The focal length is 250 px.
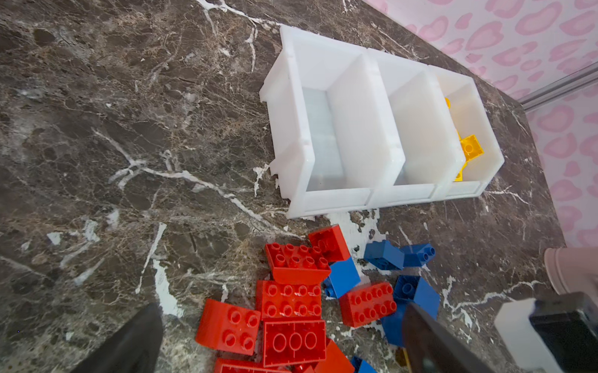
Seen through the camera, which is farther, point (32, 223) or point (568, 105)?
point (568, 105)

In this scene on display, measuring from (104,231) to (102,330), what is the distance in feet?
0.230

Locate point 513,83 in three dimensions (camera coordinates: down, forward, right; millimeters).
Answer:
(-265, 720, 580)

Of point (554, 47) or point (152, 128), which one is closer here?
point (152, 128)

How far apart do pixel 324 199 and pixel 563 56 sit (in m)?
0.775

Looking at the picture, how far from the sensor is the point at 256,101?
30.9cm

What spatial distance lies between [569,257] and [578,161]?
0.996 ft

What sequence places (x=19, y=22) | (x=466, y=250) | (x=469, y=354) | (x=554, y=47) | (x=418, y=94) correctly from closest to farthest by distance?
(x=469, y=354) < (x=19, y=22) < (x=418, y=94) < (x=466, y=250) < (x=554, y=47)

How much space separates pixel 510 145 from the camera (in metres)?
0.637

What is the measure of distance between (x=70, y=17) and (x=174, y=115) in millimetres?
131

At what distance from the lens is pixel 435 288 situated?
0.378 metres

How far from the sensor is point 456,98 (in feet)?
1.484

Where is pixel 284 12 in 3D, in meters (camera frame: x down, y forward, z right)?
(-0.251, 0.376, -0.023)

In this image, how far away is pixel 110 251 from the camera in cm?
19.9

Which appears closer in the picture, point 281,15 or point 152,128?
point 152,128

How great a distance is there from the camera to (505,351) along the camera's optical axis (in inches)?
16.46

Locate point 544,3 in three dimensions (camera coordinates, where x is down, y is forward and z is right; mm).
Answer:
(-349, 533, 495)

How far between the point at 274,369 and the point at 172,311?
97 millimetres

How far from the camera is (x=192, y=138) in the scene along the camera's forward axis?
25.6 centimetres

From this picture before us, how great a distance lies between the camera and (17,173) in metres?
0.180

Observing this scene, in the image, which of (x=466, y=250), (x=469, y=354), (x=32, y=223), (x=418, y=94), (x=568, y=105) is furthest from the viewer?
(x=568, y=105)

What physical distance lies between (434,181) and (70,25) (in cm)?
45.7

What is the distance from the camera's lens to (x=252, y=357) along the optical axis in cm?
23.3
